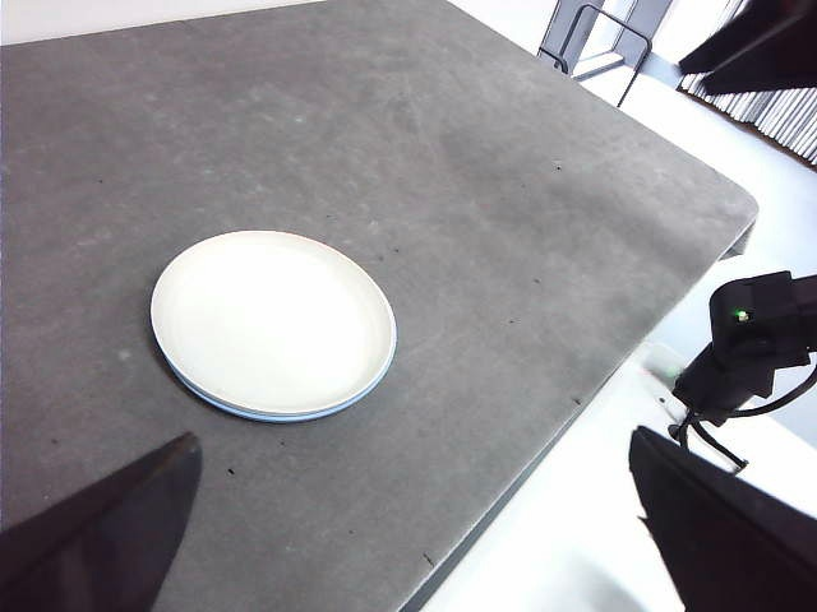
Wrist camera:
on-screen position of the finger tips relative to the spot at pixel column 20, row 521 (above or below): above
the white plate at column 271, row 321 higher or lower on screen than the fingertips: higher
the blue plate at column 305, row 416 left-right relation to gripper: left
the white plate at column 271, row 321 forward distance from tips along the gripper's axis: 386 millimetres
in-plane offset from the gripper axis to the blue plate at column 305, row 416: left: 92 millimetres, then down: 177 millimetres
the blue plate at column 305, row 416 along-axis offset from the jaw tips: 305 millimetres
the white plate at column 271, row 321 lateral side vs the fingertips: left
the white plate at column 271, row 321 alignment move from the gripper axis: left: 135 millimetres, then down: 127 millimetres
